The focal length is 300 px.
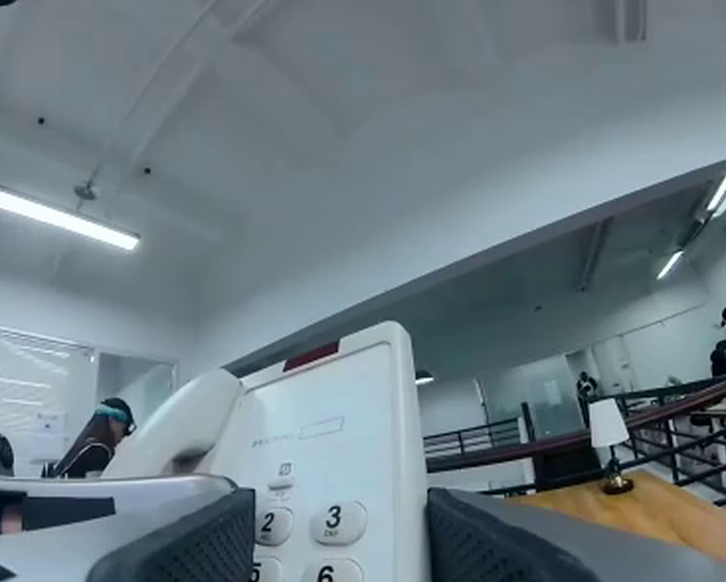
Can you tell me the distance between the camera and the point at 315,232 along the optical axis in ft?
8.830

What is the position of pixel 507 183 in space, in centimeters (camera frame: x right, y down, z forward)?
(95.0, -73.2, 188.2)

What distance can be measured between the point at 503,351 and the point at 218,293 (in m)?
6.160

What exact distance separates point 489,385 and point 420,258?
6.304 meters

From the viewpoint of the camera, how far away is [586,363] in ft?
20.840

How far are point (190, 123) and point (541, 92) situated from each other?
2759 millimetres

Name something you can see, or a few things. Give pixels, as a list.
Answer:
- phone (331, 434)

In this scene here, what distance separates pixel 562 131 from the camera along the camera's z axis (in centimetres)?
177.9

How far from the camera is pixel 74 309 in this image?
231.2cm

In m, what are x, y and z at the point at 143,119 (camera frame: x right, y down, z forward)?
(-1.749, -1.482, 1.986)

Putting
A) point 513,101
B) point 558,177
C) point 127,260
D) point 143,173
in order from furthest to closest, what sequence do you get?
point 127,260 → point 143,173 → point 513,101 → point 558,177

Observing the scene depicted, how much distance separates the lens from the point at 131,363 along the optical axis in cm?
272.8

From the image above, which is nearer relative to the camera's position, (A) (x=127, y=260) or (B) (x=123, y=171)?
(B) (x=123, y=171)

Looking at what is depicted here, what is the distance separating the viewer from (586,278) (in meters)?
5.506

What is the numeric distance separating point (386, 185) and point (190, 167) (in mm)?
1817

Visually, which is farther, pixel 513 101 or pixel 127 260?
pixel 127 260

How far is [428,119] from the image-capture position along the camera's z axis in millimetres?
2414

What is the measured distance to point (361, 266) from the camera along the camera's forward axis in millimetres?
2281
